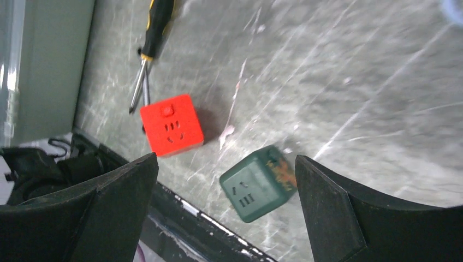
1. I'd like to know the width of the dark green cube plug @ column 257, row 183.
0.07 m
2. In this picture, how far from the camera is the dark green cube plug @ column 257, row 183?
0.23 m
